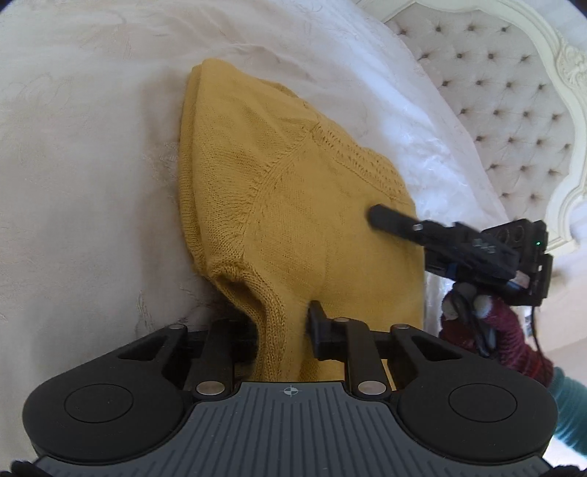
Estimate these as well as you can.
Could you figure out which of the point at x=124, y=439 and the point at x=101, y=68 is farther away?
the point at x=101, y=68
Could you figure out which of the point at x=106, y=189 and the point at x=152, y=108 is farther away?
the point at x=152, y=108
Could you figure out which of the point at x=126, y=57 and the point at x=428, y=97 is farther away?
the point at x=428, y=97
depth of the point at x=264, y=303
11.0 centimetres
